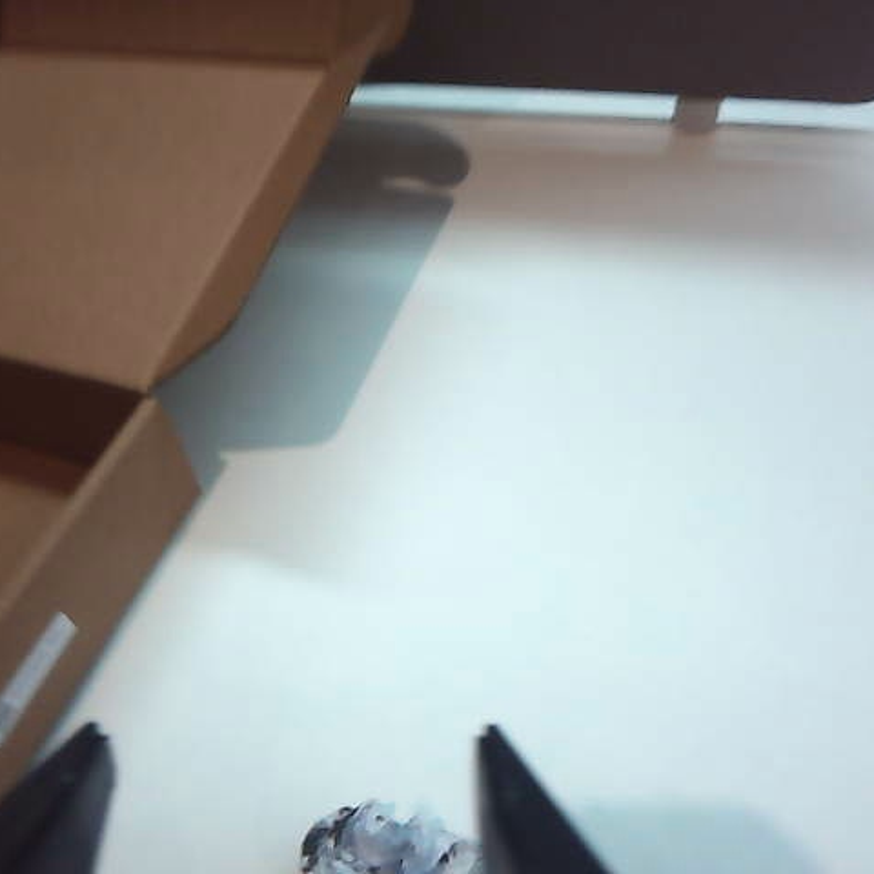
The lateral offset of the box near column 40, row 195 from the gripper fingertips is 14.8 centimeters to the left.
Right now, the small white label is 20.1 centimeters from the gripper tips.
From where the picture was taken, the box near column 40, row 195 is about 37.2 centimeters away.
